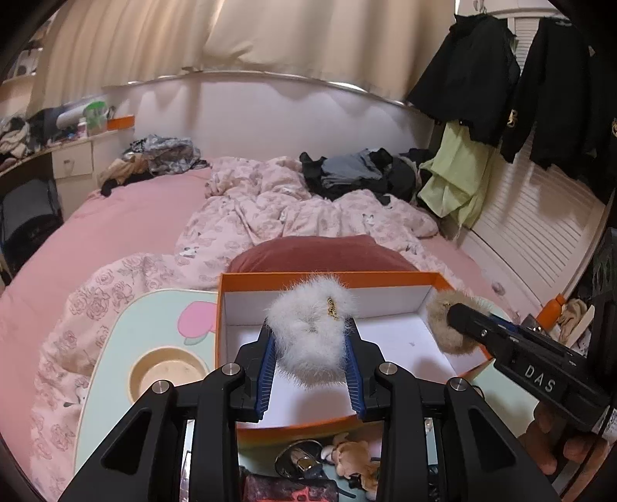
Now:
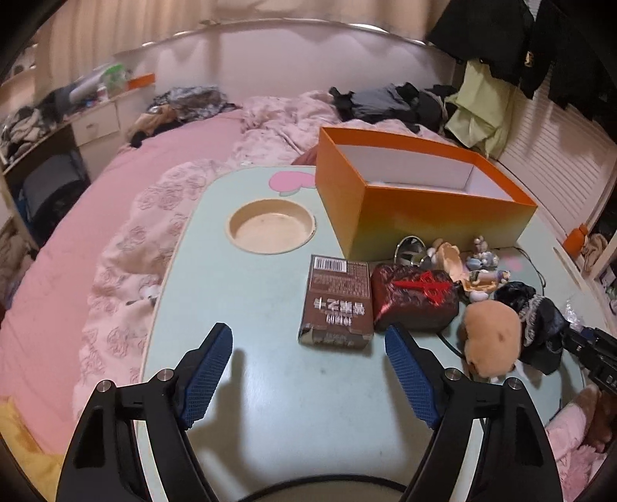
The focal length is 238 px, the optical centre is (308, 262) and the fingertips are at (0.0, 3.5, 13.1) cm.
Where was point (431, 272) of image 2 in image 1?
[310, 487]
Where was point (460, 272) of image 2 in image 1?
[361, 466]
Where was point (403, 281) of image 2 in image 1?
[271, 500]
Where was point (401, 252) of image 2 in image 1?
[285, 457]
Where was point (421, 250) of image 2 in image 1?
[313, 451]
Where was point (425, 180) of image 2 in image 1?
[365, 312]
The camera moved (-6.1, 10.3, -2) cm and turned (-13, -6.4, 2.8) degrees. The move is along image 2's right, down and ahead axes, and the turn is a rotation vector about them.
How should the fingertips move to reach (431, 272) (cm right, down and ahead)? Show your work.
Match in image 1: (310, 487)
Lens distortion: too large to triangulate
Depth ≈ 14.3 cm
Right of the camera ≈ 8.1 cm
Down from the camera ≈ 0.6 cm
From the fingertips = (right, down, depth) - fingertips = (8.1, 0.6, 14.3) - (0.0, 3.5, 13.1) = (8.1, -2.9, 1.2) cm
Between the fingers? no
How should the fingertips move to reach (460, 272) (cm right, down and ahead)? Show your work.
Match in image 1: (361, 466)
Lens distortion: too large to triangulate
Depth ≈ 16.7 cm
Right of the camera ≈ 12.4 cm
Down from the camera ≈ 0.8 cm
From the fingertips = (right, down, depth) - fingertips = (12.4, 0.8, 16.7) - (0.0, 3.5, 13.1) = (12.4, -2.7, 3.6) cm
Between the fingers? no
